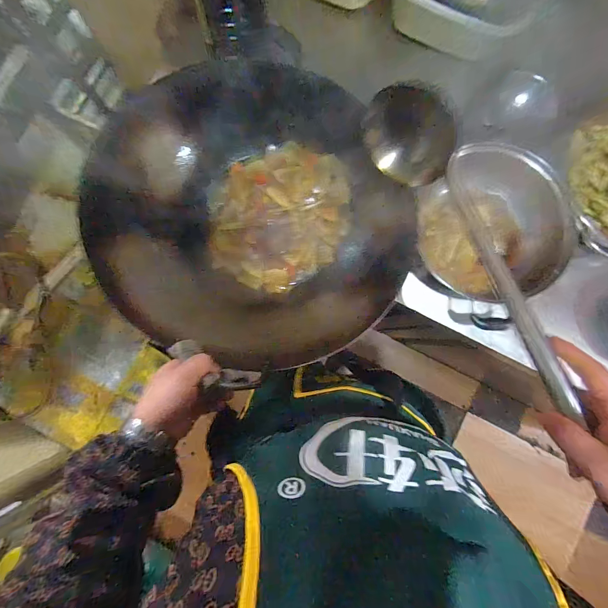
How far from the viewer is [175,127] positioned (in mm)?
535

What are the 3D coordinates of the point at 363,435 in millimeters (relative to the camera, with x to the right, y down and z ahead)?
(54, 119, 302)

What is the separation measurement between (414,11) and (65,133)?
1103 millimetres

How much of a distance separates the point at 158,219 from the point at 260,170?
19.4cm

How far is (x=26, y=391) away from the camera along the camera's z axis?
121.8 centimetres

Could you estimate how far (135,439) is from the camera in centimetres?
33.0

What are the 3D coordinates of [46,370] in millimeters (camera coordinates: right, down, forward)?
(-947, 244, 1229)

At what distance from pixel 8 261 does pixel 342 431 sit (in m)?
1.35

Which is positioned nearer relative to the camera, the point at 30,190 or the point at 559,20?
the point at 559,20

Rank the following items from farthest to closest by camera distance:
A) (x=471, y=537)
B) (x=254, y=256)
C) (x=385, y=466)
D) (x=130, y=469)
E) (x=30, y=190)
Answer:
(x=30, y=190) → (x=254, y=256) → (x=130, y=469) → (x=385, y=466) → (x=471, y=537)

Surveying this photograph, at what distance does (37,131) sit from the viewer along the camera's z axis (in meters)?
1.01

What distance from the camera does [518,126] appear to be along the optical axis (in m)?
0.67

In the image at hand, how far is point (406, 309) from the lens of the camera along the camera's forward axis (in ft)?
2.08

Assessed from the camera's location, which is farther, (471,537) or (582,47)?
(582,47)

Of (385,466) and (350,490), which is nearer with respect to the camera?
(350,490)

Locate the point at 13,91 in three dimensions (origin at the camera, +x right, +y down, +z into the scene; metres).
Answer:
(-0.777, -0.569, 0.893)

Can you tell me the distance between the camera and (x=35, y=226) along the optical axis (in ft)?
3.85

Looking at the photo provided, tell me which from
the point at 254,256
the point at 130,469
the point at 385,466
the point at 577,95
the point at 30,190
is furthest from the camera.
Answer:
the point at 30,190

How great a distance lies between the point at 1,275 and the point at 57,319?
22.8cm

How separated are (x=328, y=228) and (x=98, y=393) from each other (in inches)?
41.61

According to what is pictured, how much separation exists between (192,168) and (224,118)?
9.9cm

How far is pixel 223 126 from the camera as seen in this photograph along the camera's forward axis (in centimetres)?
56.6

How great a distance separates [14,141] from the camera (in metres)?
0.95
